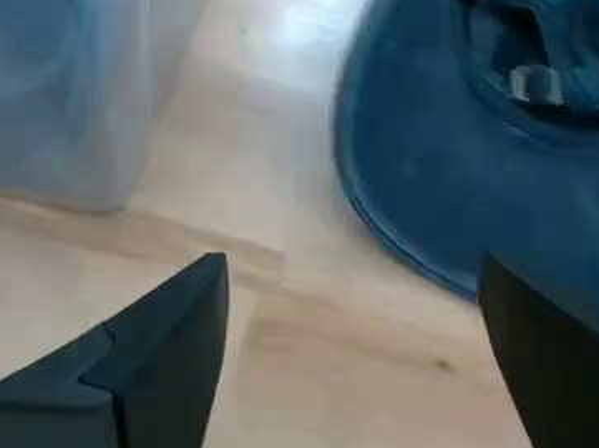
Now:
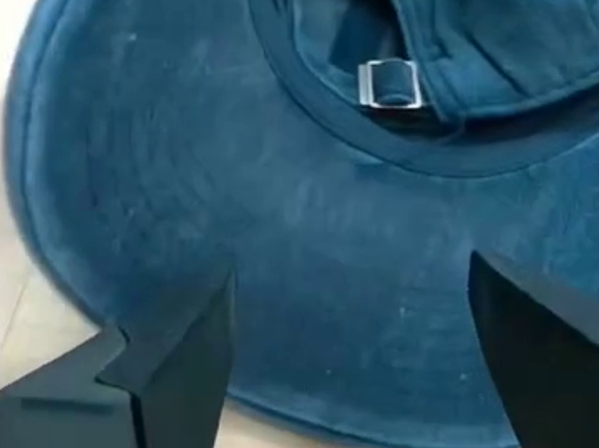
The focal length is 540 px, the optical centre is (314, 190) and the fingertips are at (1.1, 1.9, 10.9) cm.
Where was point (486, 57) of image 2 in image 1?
out of view
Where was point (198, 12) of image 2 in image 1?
[423, 31]
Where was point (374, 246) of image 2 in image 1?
[522, 191]
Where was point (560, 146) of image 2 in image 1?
out of view
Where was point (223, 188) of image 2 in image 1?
[427, 143]
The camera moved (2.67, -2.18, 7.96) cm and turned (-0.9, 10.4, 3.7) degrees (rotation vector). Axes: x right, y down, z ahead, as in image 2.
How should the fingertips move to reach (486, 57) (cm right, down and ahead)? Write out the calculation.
Match in image 1: out of view, so can't triangulate
Estimated depth ≈ 17.0 cm
Right of the camera = (x - centre x) · depth / focal length = (486 - 314) · 17.0 / 540 = 5.4 cm
Down from the camera = (y - centre y) · depth / focal length = (57 - 190) · 17.0 / 540 = -4.2 cm
Offset = (right, down, depth) - fingertips = (5.4, -4.2, 17.0) - (1.1, 1.9, 10.9) = (4.3, -6.1, 6.1) cm
Between the fingers? no
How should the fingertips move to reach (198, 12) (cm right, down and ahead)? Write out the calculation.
Match in image 1: (423, 31)
Lens distortion: small
With the camera's turn undone = (423, 31) rotated by (0.9, -10.4, -3.7) degrees = (313, 21)
Parallax in x = 313 - 198 = 115 px
Pixels from centre = 313 - 314 = -1 px
Depth = (focal length · move right - pixels from centre · move ahead) / parallax = (540 · 2.67 - (-1) · 7.96) / 115 = (1441.8 - (-7.96)) / 115 = 1449.76 / 115 = 12.6 cm
Right of the camera = (x - centre x) · depth / focal length = (198 - 314) · 12.6 / 540 = -2.7 cm
Down from the camera = (y - centre y) · depth / focal length = (12 - 190) · 12.6 / 540 = -4.2 cm
Offset = (right, down, depth) - fingertips = (-2.7, -4.2, 12.6) - (1.1, 1.9, 10.9) = (-3.8, -6.1, 1.7) cm
Between the fingers? no
